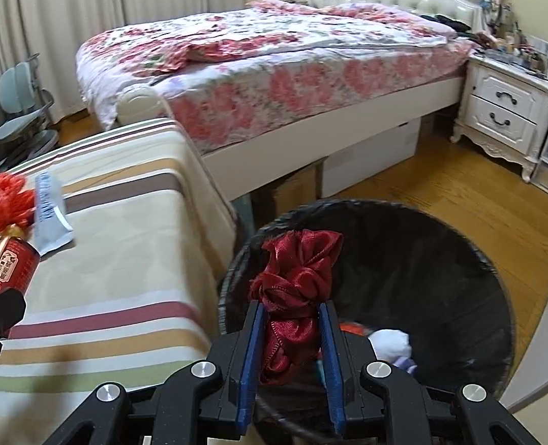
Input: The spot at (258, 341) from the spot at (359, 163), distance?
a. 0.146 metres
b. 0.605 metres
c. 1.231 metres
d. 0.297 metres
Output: c
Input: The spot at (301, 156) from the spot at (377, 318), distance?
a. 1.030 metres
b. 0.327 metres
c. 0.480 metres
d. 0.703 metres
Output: d
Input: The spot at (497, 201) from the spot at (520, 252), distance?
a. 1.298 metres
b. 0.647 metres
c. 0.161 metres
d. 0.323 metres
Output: d
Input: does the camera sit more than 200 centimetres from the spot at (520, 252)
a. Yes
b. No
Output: b
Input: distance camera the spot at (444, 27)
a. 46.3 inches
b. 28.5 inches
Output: a
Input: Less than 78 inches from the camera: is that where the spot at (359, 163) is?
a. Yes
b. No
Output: a
